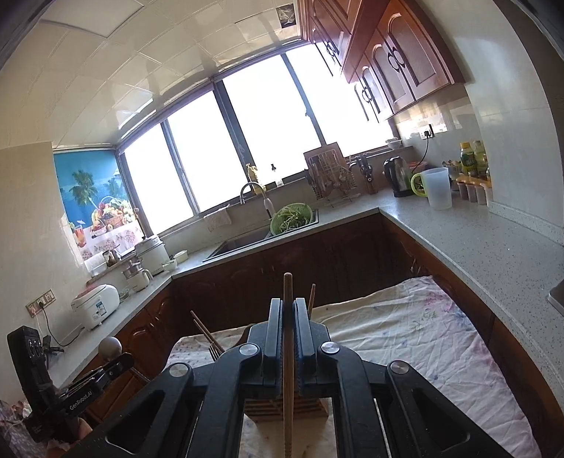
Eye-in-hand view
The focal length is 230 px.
Query: Which of the surface at (94, 219) and the surface at (420, 97) is at the front, depth-wise?
Result: the surface at (420, 97)
Query: I'm wondering how far the surface at (162, 161) is from the surface at (420, 97).
Result: 2.22 m
Query: How far away does the surface at (418, 165) sit from the point where this was shot?
Result: 1.24 m
Query: Please report the distance between the lens and the surface at (162, 161).
Result: 2.01 m
Query: What's the range from the camera to the surface at (271, 56)?
Result: 1.61 m
Query: Which is nearer in depth, the surface at (375, 221) or the surface at (314, 111)?
Result: the surface at (375, 221)
Query: Roughly how far is the surface at (314, 111) from the surface at (94, 219) in the actual scene?
Result: 2.15 m
